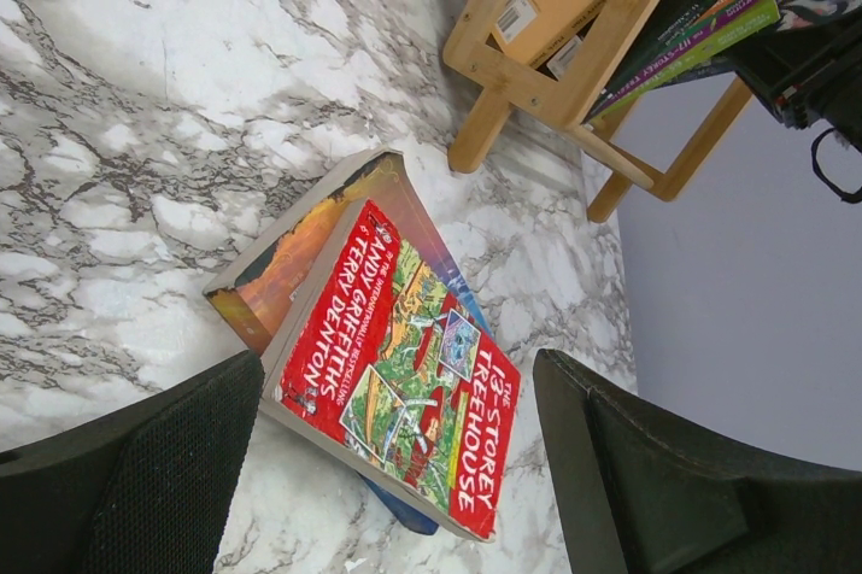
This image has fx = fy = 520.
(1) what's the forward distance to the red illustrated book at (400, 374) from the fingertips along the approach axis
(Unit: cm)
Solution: 7.7
